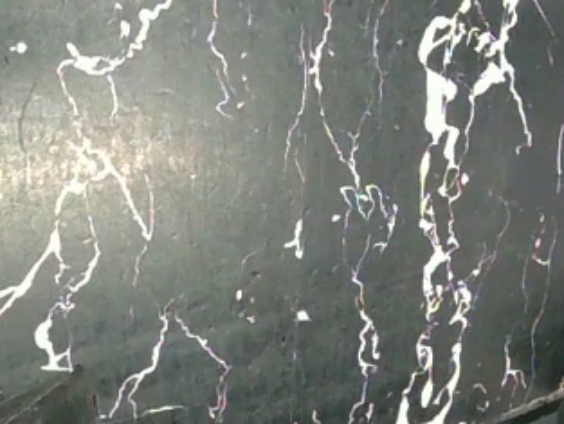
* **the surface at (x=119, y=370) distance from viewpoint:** 11.1 in
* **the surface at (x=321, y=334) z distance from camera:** 13.0 in
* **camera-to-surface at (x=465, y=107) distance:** 13.3 in
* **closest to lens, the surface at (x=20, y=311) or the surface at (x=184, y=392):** The surface at (x=20, y=311)
